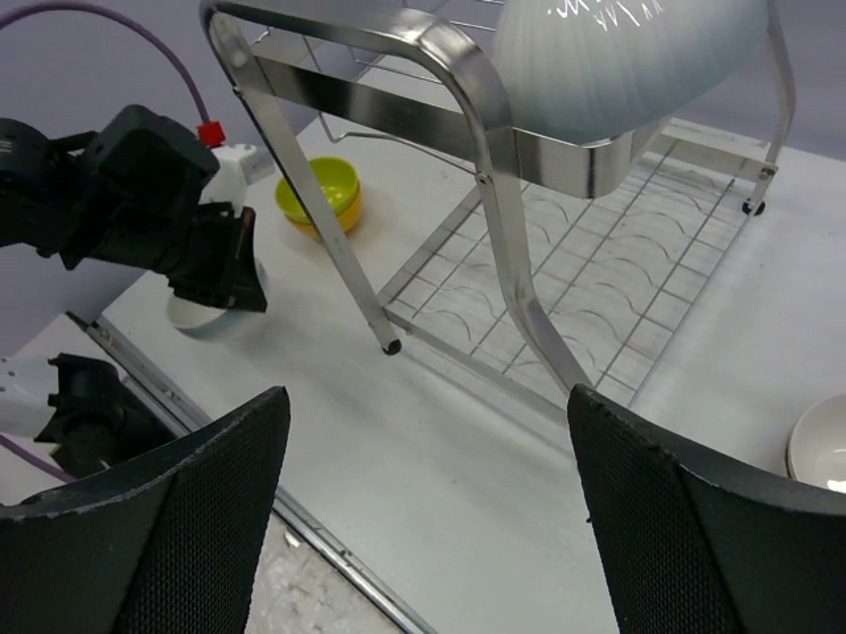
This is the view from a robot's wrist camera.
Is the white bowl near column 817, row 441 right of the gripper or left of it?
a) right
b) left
a
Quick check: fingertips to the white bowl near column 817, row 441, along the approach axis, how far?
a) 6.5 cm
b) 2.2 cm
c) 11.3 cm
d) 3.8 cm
c
